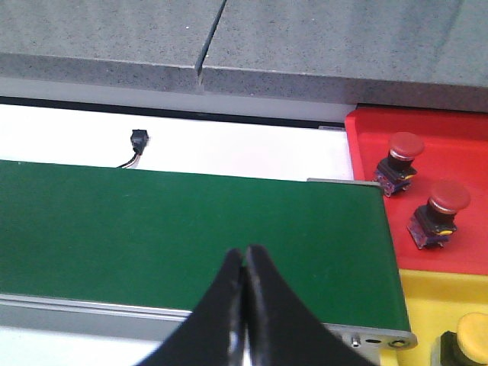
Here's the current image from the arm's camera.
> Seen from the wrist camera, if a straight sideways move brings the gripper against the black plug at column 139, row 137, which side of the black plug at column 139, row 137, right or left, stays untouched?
left
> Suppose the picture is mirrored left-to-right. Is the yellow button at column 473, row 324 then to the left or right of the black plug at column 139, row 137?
left
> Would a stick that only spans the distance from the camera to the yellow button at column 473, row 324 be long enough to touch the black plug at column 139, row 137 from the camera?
no
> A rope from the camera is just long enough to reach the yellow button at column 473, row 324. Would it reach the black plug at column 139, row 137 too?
no
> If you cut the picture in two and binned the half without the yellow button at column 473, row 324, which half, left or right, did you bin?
left
